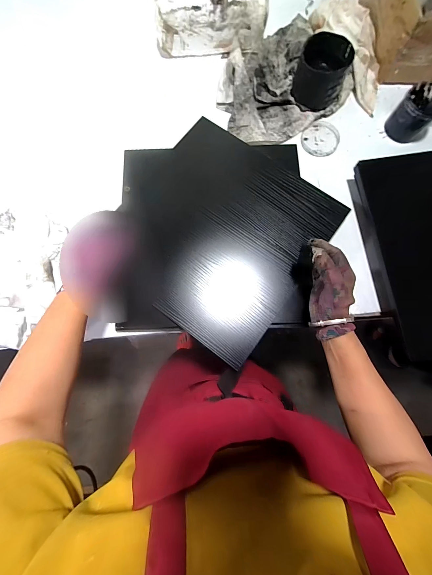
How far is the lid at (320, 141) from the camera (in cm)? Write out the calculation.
Opposite edges: (300, 138), (340, 138)
Actual span ≈ 8.9 cm
Apparent span = 340 − 300 = 40 px
Focal length ≈ 240 px
Depth = focal length × actual span ÷ apparent span = 240 × 8.9 ÷ 40 = 53.4 cm
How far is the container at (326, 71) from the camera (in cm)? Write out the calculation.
Opposite edges: (336, 33), (307, 111)
Actual span ≈ 17.9 cm
Apparent span = √((336 − 307)² + (111 − 33)²) = 83 px
Depth = focal length × actual span ÷ apparent span = 240 × 17.9 ÷ 83 = 51.8 cm
